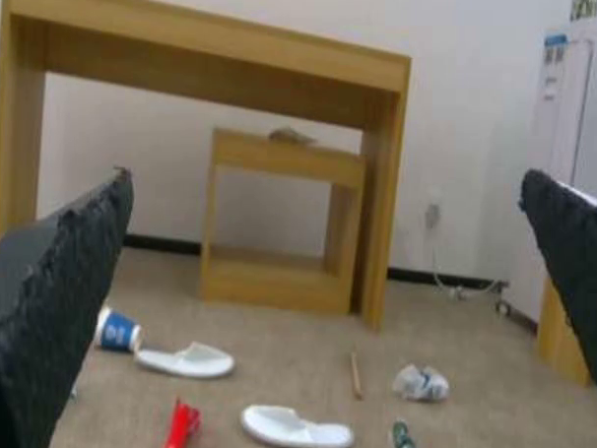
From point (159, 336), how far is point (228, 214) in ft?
2.856

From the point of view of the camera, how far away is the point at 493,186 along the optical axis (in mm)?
2524

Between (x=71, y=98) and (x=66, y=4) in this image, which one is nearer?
(x=66, y=4)

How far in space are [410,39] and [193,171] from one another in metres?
1.172

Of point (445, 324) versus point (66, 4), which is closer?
point (66, 4)

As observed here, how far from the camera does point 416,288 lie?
2412mm

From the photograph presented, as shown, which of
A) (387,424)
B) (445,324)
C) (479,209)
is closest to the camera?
(387,424)

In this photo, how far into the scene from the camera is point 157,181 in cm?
216.8

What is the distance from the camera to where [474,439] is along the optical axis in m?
1.250

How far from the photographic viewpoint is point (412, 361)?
1.604 m

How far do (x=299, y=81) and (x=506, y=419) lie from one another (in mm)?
1162

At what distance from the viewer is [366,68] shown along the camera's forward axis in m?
1.675

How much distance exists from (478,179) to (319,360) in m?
1.435

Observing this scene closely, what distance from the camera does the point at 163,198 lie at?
2.182 m

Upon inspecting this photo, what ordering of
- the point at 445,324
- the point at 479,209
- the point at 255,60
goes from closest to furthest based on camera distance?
the point at 255,60
the point at 445,324
the point at 479,209

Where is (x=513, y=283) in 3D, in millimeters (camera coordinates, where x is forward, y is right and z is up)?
(2234, 1006, -208)

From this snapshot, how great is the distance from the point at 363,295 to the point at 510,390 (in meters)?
0.582

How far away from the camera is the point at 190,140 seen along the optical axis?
2.181m

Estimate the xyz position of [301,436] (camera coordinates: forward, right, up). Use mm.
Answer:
(1080, 4, -361)

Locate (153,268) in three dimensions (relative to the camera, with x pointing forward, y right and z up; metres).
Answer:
(1.961, -0.615, -0.139)

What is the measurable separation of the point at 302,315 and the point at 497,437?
0.753 m

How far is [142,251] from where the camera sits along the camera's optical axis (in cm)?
214.5
